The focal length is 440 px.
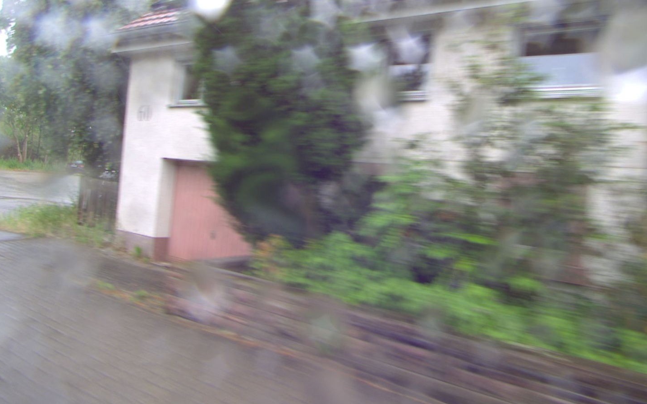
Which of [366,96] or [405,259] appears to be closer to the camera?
[405,259]

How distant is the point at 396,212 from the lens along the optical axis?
4111mm

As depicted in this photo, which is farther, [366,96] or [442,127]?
[442,127]

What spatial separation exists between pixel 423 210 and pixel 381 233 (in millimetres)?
473

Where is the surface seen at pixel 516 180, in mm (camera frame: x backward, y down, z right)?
(-4180, -200, 1858)

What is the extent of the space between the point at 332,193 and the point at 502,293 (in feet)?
10.2

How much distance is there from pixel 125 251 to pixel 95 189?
1.82m

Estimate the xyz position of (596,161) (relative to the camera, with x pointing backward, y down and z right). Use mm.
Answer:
(-3703, -334, 2342)

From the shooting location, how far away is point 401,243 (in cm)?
420

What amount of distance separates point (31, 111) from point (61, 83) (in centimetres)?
223

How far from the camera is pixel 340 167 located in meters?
4.72

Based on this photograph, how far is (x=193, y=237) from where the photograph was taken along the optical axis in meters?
8.44

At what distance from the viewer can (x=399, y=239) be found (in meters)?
4.13

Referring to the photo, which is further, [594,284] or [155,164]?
[155,164]

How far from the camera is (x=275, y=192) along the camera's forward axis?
4710 mm

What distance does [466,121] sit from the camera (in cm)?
440

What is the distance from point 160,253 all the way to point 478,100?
21.8ft

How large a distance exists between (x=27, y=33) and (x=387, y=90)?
8890 mm

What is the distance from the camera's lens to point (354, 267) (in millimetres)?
4137

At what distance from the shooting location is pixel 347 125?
4.59m

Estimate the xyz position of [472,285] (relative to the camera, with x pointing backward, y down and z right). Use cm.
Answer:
(-393, 72, 134)

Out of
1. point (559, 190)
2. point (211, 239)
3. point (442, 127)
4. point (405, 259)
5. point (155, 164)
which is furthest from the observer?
point (155, 164)

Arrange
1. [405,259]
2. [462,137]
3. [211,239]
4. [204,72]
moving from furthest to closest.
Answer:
[211,239]
[204,72]
[462,137]
[405,259]
